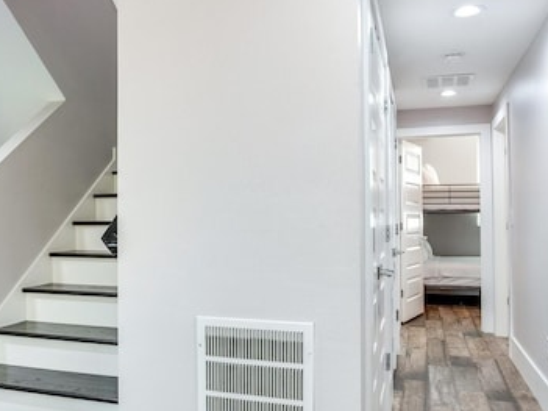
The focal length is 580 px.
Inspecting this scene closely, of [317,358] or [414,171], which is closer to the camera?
[317,358]

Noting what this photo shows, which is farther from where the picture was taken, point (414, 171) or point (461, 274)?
point (461, 274)

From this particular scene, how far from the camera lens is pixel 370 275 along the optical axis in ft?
7.08

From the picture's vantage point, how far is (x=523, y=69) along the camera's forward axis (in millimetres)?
4236

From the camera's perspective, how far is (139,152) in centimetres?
197

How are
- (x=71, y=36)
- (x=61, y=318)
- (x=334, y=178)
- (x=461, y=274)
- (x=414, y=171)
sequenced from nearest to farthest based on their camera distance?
(x=334, y=178), (x=61, y=318), (x=71, y=36), (x=414, y=171), (x=461, y=274)

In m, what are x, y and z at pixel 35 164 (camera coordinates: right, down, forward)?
(-1.29, -0.22, 3.01)

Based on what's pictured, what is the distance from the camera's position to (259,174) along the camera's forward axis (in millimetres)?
1845

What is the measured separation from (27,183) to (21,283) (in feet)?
1.73

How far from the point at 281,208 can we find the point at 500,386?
9.58 feet

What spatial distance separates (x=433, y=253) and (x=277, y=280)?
8.02m

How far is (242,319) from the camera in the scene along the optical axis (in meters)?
1.84

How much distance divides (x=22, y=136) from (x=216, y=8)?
1.56 m

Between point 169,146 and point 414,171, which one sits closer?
point 169,146

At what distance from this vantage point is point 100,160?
3686mm

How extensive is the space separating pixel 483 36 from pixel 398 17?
0.72 meters

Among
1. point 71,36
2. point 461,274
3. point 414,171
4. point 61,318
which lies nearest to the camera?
point 61,318

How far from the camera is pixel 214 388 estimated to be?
1.86 meters

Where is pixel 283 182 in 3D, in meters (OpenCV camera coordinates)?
(0.02, -0.07, 1.82)

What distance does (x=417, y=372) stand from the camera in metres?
4.37

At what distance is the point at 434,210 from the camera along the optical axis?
8.30 meters

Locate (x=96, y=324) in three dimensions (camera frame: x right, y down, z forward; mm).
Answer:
(-876, 585, 2759)

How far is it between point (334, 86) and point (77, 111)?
2.14 meters
